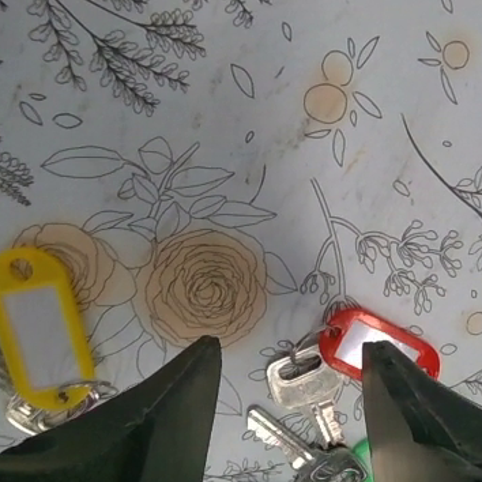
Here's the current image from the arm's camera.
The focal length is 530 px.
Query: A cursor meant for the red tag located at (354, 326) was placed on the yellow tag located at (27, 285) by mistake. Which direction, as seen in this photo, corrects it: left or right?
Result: right
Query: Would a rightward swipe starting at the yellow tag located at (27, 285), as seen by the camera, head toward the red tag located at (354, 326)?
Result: yes
